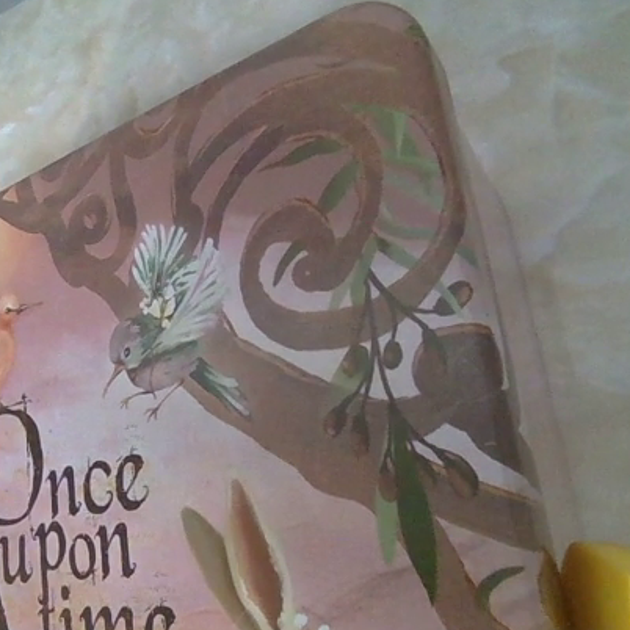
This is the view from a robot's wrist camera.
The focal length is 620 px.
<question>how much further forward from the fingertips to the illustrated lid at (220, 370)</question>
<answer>approx. 0.030 meters</answer>
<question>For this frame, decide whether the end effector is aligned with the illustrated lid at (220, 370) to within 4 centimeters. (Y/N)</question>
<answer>Y</answer>
